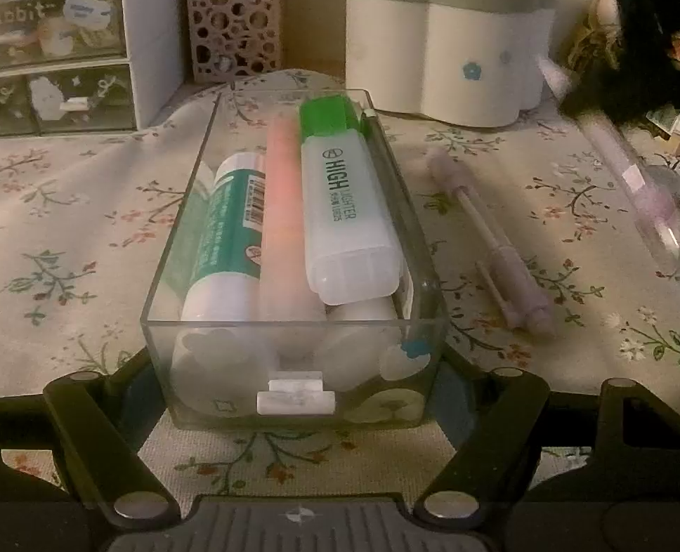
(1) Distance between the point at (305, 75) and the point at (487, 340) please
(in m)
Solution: Just about 0.238 meters.
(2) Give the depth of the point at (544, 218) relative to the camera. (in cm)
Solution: 23.7 centimeters or so.
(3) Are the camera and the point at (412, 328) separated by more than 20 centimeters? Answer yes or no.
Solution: no
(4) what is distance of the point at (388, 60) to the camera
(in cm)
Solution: Estimated at 29.8 centimeters.
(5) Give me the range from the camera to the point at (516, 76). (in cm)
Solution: The depth is 29.1 centimeters.
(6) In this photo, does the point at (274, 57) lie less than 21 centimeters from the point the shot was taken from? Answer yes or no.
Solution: no
